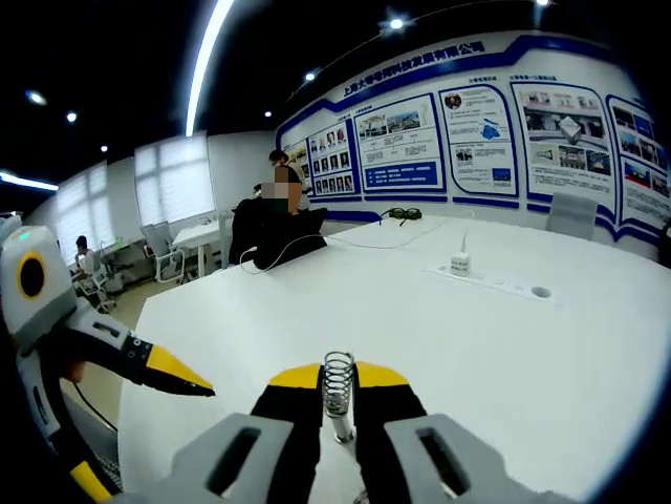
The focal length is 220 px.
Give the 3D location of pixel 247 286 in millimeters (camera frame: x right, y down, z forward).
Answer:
(-206, 59, 465)

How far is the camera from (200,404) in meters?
0.162

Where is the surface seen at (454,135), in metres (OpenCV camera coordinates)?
(1.103, -1.186, 1.662)

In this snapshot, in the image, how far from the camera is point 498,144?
4.448 feet

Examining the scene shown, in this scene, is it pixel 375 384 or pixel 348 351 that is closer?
pixel 375 384

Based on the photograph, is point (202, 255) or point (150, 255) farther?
point (150, 255)

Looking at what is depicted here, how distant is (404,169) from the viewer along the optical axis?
7.461ft

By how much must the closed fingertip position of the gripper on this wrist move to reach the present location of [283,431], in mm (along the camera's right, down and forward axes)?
(-20, -12, -77)

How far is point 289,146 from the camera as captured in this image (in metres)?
3.915

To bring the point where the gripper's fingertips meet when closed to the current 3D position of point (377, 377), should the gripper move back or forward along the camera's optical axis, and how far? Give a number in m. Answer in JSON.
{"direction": "back", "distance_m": 0.039}

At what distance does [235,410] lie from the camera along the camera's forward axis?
0.163 meters

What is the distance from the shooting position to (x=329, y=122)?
286.4cm

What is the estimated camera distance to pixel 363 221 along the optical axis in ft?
10.197

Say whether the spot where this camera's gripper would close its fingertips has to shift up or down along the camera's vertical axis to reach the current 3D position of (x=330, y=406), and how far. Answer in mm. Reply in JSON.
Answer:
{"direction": "down", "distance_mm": 29}

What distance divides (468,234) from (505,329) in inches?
19.60

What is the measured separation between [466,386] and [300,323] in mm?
232

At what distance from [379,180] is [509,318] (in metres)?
2.630

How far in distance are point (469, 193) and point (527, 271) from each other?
5.934 ft

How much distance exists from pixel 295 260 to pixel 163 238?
7.754 ft

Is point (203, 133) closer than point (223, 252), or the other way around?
point (223, 252)

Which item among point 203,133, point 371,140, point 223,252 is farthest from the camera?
point 203,133

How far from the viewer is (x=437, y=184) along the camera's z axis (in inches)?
79.78

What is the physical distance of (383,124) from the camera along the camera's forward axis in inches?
87.68

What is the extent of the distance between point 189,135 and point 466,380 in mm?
5036

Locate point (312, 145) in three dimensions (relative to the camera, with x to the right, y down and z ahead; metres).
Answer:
(-0.446, -1.926, 3.349)

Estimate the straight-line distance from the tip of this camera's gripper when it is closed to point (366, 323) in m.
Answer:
0.169

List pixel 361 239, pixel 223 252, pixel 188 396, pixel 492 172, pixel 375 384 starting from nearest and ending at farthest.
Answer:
pixel 375 384 < pixel 188 396 < pixel 361 239 < pixel 223 252 < pixel 492 172
